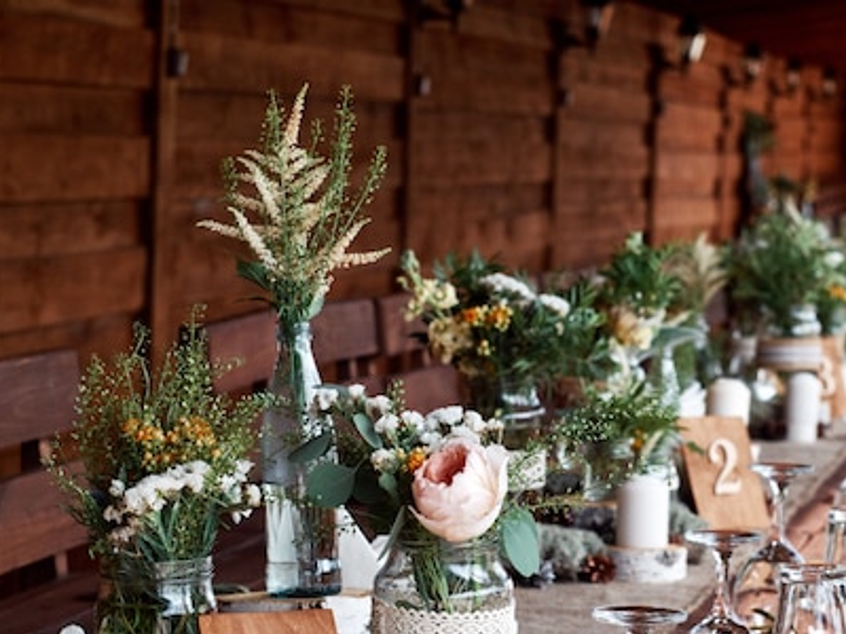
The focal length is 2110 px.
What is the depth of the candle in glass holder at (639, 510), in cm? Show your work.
Edge pixels: (643, 473), (643, 550)
True span ≈ 10.4 cm
Span in pixels = 550 - 473 = 77 px
Distance from the camera = focal length · true span / span in pixels = 2110 · 10.4 / 77 = 285.0 cm
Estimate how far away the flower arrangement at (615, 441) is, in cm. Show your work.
Edge pixels: (591, 482), (673, 403)
True span ≈ 15.9 cm
Span in pixels = √((673 - 591)² + (482 - 403)²) = 114 px
Distance from the camera = focal length · true span / span in pixels = 2110 · 15.9 / 114 = 294.3 cm
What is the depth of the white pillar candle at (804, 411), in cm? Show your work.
Edge pixels: (806, 371), (800, 443)
True span ≈ 14.6 cm
Span in pixels = √((806 - 800)² + (443 - 371)²) = 72 px
Distance from the camera = focal length · true span / span in pixels = 2110 · 14.6 / 72 = 427.9 cm
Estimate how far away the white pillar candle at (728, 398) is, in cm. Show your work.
Edge pixels: (715, 379), (749, 425)
True span ≈ 10.3 cm
Span in pixels = √((749 - 715)² + (425 - 379)²) = 57 px
Distance from the camera = focal length · true span / span in pixels = 2110 · 10.3 / 57 = 381.3 cm
